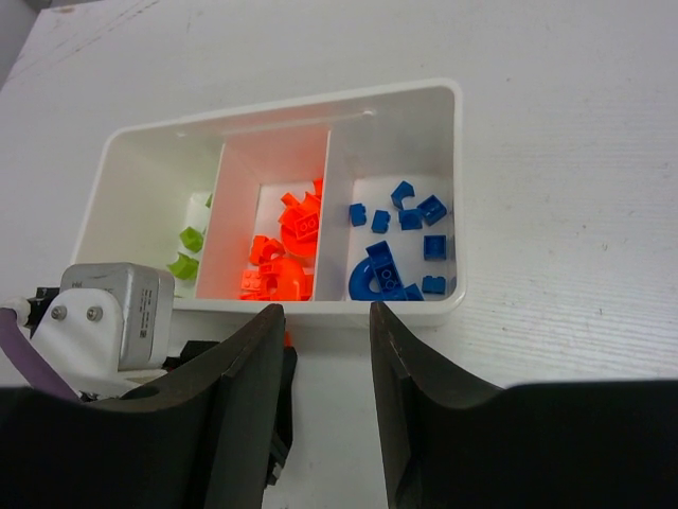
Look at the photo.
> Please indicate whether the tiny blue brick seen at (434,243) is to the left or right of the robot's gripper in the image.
right
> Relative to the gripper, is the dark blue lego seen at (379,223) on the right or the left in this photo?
right
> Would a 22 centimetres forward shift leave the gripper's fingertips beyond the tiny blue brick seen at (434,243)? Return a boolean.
True
